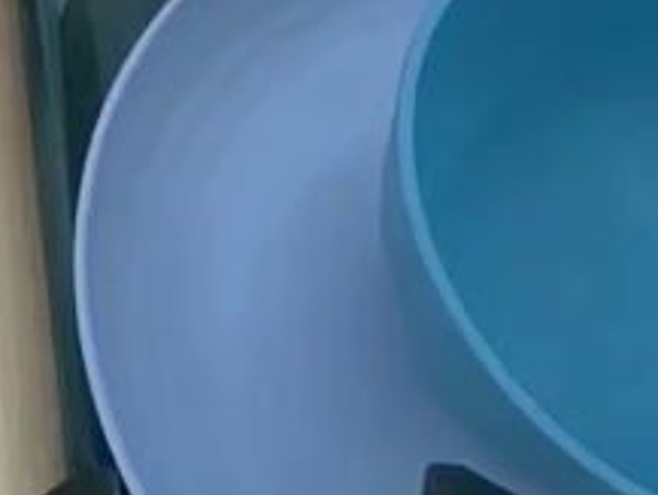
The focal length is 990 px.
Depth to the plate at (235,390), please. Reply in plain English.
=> In camera coordinates, the plate at (235,390) has a depth of 9.5 inches.
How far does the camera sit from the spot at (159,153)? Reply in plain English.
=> The z-distance from the camera to the spot at (159,153) is 9.8 inches.
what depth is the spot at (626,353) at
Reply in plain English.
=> From the viewpoint of this photo, the spot at (626,353) is 10.4 inches away.
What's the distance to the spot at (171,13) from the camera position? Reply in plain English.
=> The camera is separated from the spot at (171,13) by 10.0 inches.
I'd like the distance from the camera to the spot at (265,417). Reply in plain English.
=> From where the picture was taken, the spot at (265,417) is about 9.5 inches away.
